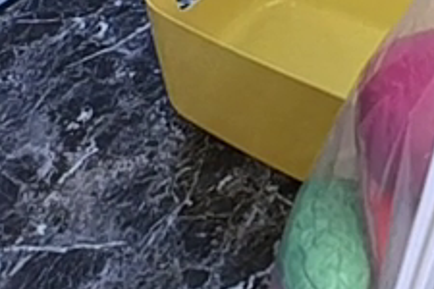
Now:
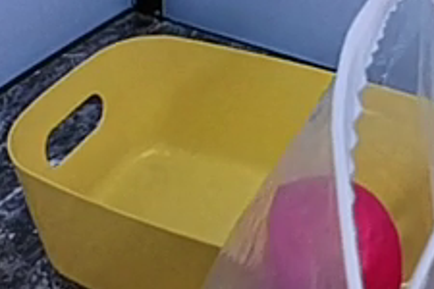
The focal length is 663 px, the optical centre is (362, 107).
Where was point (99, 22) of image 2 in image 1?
out of view
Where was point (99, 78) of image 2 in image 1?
out of view
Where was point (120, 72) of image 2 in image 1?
out of view
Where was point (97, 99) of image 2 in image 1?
out of view
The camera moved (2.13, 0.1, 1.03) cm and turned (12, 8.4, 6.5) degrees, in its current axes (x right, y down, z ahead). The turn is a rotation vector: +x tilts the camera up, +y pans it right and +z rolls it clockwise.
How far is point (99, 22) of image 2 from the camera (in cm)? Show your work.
In image 1: out of view, so can't triangulate
Estimated depth: about 82.6 cm
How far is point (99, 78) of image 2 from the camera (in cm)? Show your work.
In image 1: out of view, so can't triangulate
Estimated depth: about 51.0 cm
